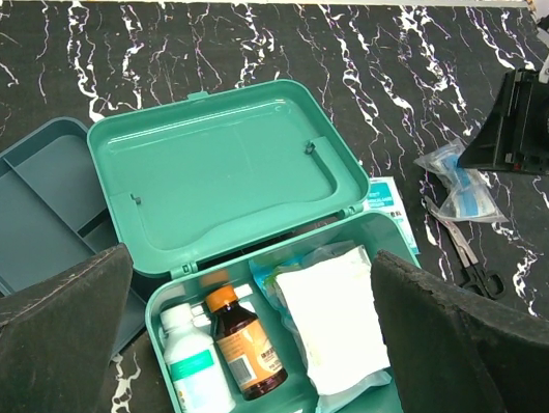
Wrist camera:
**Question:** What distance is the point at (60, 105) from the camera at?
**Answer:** 17.1 inches

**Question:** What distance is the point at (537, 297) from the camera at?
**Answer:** 19.9 inches

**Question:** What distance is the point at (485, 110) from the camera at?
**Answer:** 23.6 inches

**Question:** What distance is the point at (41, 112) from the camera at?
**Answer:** 16.7 inches

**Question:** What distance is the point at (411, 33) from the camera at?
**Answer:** 24.3 inches

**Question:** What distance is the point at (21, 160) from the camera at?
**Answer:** 15.4 inches

